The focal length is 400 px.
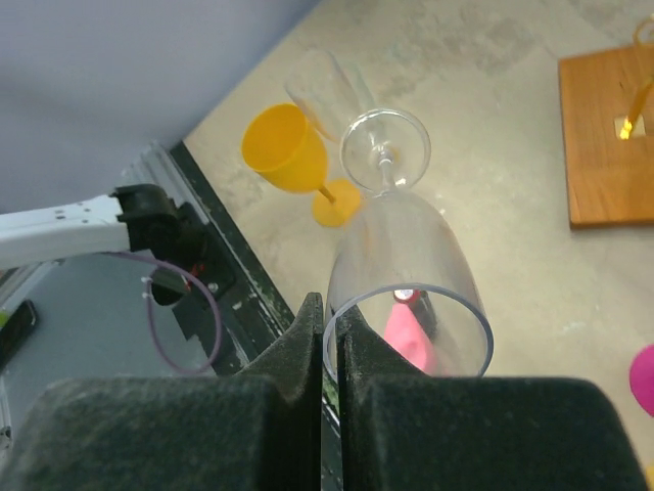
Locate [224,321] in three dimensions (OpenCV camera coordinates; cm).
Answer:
(-15.7, 10.1, 57.4)

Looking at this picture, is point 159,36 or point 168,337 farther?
point 159,36

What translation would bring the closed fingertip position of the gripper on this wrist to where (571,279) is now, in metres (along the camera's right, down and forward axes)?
(0.244, 0.014, 0.256)

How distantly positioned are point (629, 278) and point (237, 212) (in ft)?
1.707

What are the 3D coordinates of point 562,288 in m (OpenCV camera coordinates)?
(0.234, 0.039, 0.407)

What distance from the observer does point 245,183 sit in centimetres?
65.8

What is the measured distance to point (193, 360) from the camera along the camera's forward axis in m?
0.573

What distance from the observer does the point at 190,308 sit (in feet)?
1.997

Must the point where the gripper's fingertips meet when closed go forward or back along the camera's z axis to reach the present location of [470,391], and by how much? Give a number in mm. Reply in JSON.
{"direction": "back", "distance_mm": 116}

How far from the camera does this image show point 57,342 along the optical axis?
0.723 m

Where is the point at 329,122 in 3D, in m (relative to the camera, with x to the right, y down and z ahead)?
(-0.005, -0.135, 0.419)

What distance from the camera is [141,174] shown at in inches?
30.87

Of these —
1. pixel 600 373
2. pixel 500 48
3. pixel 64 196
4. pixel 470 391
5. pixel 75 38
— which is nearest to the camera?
pixel 470 391

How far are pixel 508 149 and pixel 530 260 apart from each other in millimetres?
142

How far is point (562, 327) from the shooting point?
1.298 ft

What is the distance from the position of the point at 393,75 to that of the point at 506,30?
160 millimetres

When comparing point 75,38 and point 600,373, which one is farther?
point 75,38

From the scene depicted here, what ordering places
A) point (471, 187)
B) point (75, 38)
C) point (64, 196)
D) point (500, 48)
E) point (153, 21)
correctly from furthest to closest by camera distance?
point (64, 196)
point (153, 21)
point (75, 38)
point (500, 48)
point (471, 187)

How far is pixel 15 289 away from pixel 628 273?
1.038m

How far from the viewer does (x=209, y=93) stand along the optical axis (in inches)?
30.87

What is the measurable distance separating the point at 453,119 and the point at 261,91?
364 mm

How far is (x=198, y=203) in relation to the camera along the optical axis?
68.7 centimetres

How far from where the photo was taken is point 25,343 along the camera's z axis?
0.766m

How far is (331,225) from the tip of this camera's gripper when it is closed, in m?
0.406

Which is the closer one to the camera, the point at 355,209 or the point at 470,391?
the point at 470,391

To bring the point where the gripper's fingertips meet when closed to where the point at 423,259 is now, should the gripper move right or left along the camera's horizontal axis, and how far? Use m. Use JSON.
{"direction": "right", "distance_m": 0.031}

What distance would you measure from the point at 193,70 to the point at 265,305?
47.7 cm
